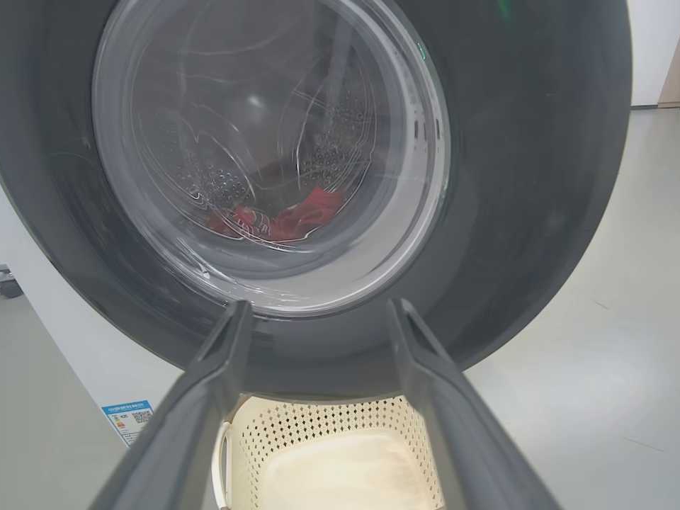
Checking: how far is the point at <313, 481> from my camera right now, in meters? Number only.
0.484
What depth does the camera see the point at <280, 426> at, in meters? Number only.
0.483
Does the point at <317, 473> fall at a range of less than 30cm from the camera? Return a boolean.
false
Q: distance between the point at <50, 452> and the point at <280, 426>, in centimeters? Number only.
40.4
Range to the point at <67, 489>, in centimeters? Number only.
46.2
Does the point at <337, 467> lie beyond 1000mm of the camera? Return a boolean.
false
